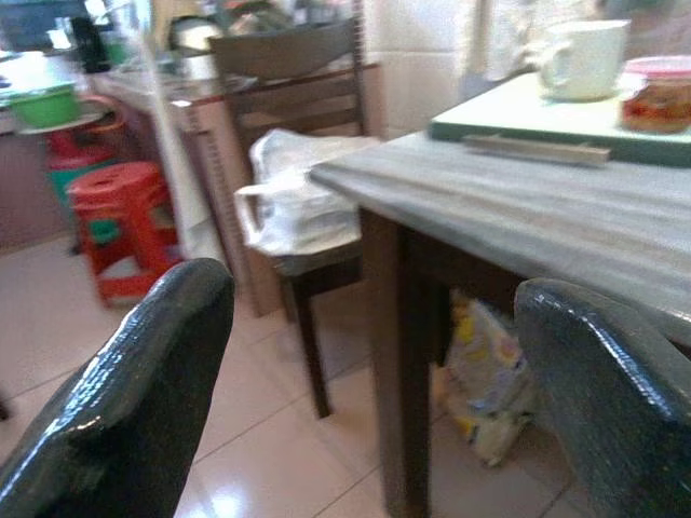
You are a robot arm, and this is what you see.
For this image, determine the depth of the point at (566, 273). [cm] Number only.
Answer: 27.4
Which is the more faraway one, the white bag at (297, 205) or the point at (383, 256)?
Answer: white bag at (297, 205)
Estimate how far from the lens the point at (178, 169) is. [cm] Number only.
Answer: 128.9
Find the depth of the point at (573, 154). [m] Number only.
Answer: 0.418
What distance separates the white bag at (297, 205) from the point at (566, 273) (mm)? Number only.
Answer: 668
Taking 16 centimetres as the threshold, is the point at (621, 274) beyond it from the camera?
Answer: yes
